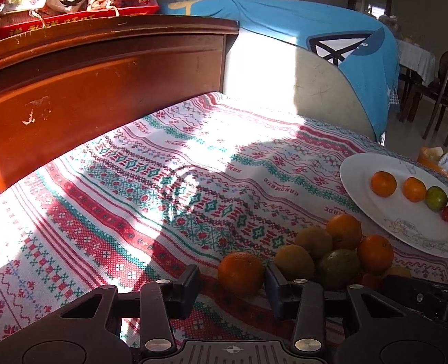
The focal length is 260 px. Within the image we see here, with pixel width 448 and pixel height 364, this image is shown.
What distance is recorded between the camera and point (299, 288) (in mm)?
99

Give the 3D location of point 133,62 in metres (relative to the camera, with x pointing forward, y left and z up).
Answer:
(0.311, 0.125, 0.166)

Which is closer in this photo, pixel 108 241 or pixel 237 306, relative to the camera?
pixel 237 306

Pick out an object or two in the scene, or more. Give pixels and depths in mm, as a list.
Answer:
- plate [364,192]: 258 mm
- wooden cabinet [97,86]: 280 mm

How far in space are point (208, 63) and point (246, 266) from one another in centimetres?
40.7

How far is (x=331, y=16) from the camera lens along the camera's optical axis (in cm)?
34.4

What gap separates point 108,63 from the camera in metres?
0.279

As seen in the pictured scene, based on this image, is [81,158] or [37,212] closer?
[37,212]

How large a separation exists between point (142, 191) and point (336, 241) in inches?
6.97

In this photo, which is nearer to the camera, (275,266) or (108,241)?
(275,266)

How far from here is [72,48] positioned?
226 mm

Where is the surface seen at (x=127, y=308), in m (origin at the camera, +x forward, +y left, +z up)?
(0.087, 0.039, -0.048)

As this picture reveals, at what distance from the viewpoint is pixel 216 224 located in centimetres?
20.6

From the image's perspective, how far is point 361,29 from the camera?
325 mm

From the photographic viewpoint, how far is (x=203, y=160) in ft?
0.963

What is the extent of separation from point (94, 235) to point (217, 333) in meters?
0.126

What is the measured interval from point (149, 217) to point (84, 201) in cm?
7.1

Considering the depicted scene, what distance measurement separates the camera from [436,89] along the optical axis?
1.496 m
